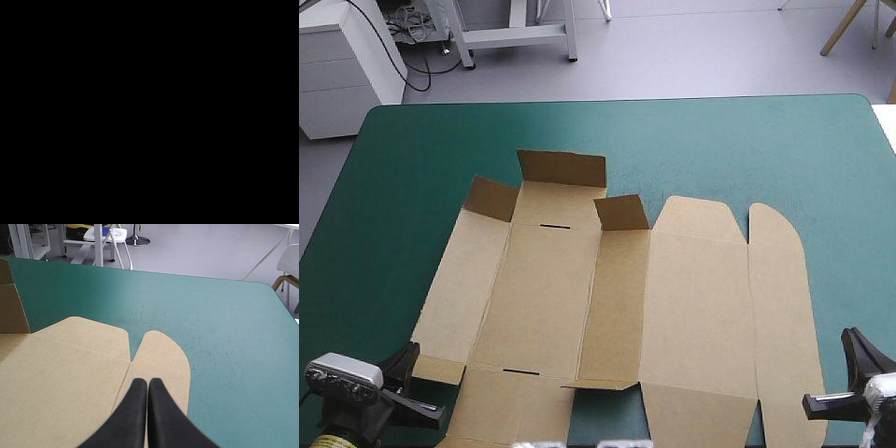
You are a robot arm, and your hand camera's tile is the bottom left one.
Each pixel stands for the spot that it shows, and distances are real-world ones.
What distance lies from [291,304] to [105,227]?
5.648 feet

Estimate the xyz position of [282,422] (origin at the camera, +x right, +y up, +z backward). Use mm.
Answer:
(184, -120, -372)

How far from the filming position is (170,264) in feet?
9.039

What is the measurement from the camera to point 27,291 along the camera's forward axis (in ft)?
1.986

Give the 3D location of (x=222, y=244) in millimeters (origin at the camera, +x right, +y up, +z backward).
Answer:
(980, 1239, -3519)

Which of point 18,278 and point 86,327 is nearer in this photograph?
point 86,327

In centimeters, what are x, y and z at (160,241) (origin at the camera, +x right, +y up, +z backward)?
(14.5, 125.1, -340.8)

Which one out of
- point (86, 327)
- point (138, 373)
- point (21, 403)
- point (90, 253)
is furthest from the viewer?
point (90, 253)

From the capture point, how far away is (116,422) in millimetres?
82

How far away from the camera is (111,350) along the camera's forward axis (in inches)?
18.09

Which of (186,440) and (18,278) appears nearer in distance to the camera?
(186,440)

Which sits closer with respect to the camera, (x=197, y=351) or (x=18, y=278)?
(x=197, y=351)

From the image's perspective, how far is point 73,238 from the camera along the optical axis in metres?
2.583

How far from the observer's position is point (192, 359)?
461 millimetres

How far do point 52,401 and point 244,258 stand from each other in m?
3.194

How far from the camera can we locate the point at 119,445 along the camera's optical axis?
0.070 meters

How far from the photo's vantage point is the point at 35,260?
76.0 centimetres

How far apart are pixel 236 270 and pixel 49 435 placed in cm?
280.0

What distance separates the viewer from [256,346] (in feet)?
1.681

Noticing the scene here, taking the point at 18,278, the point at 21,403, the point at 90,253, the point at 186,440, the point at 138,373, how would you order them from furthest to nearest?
the point at 90,253
the point at 18,278
the point at 138,373
the point at 21,403
the point at 186,440

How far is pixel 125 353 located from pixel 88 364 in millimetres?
68

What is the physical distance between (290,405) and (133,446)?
1.319 ft

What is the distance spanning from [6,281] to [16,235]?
5.392ft
